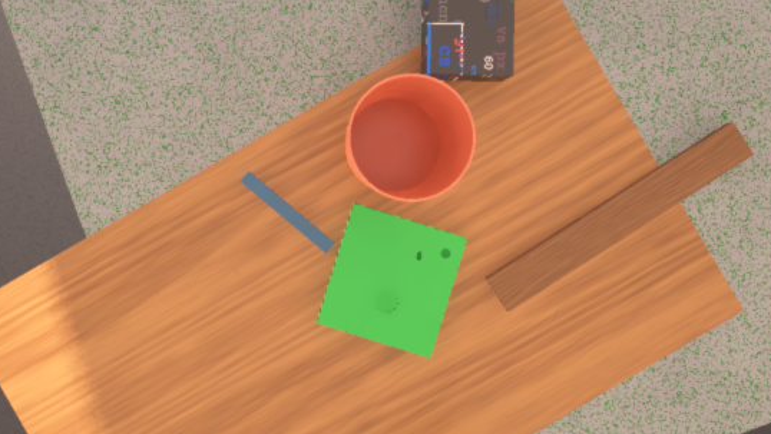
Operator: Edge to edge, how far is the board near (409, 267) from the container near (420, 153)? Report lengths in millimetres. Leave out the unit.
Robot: 14
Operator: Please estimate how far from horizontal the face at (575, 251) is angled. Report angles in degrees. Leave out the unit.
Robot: 0
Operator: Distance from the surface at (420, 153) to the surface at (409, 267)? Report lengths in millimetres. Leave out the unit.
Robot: 86
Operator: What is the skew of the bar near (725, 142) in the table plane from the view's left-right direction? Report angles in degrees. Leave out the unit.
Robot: 32
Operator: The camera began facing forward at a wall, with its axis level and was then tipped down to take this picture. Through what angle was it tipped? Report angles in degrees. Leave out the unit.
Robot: 84
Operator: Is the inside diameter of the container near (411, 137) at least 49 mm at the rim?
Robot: Yes
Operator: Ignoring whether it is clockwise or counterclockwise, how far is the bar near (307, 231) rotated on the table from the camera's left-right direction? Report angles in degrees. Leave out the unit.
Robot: 40
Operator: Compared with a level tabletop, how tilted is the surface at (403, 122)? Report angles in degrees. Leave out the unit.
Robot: 0
